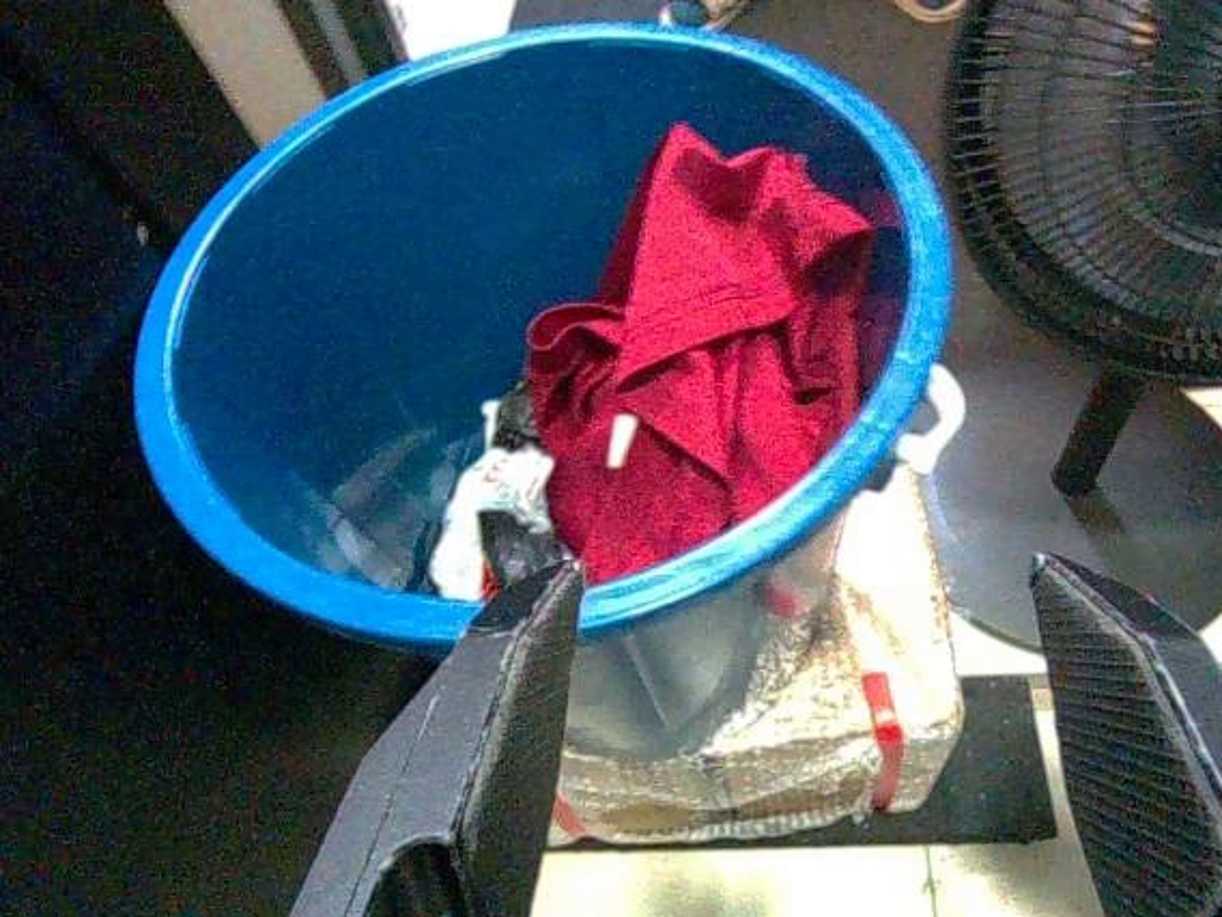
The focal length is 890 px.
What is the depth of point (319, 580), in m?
0.270
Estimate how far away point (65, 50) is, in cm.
34.6
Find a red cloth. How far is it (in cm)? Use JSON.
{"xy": [715, 336], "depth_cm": 38.3}
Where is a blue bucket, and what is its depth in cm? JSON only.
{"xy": [347, 300], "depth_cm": 44.7}
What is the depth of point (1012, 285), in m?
0.515
